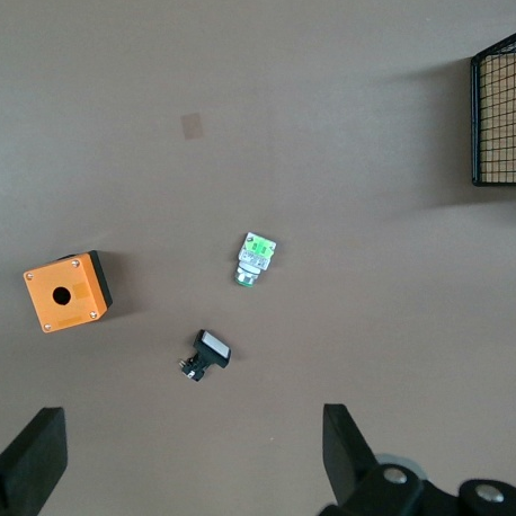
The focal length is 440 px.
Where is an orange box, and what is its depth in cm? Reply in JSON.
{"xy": [69, 291], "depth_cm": 51.2}
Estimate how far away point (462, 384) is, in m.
0.593
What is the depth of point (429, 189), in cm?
55.4
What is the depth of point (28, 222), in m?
0.561
